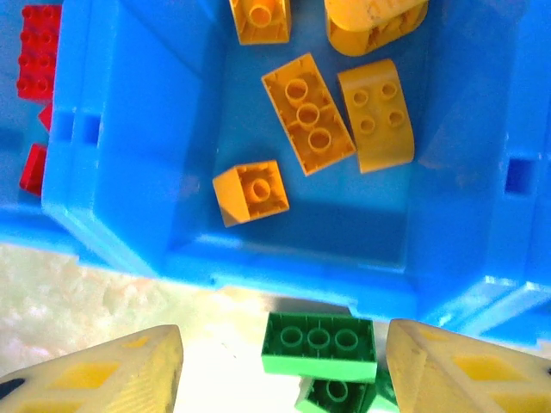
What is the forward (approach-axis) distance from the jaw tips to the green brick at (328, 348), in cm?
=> approximately 7.1 centimetres
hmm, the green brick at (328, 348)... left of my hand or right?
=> right
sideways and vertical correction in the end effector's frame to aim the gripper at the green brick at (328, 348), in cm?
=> right: 2.7 centimetres, down: 8.2 centimetres
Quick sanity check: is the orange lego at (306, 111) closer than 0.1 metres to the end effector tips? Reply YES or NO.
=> NO
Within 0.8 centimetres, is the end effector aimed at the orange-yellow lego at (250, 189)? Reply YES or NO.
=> NO
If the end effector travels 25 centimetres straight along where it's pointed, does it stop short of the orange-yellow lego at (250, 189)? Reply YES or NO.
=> NO
